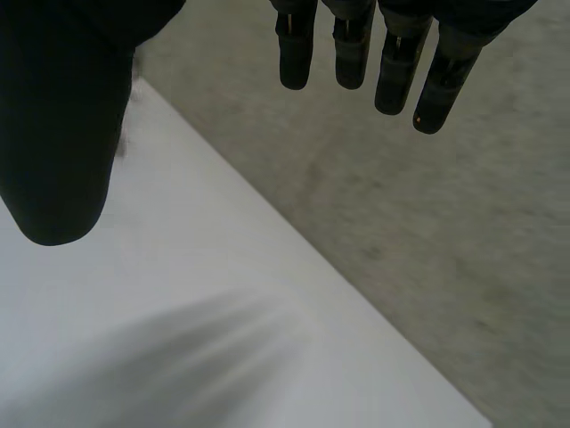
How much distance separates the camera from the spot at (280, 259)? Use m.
The camera is 0.515 meters from the spot at (280, 259).

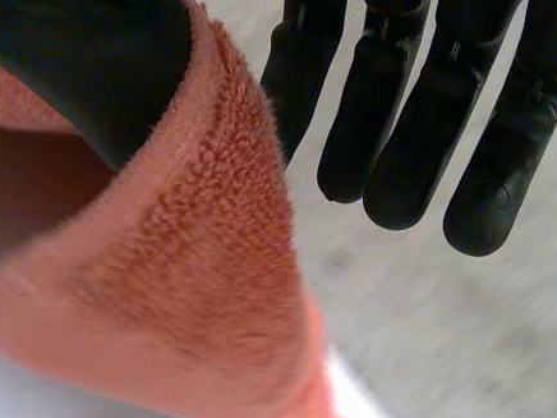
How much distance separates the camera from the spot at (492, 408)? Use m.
The camera is 0.467 meters from the spot at (492, 408).

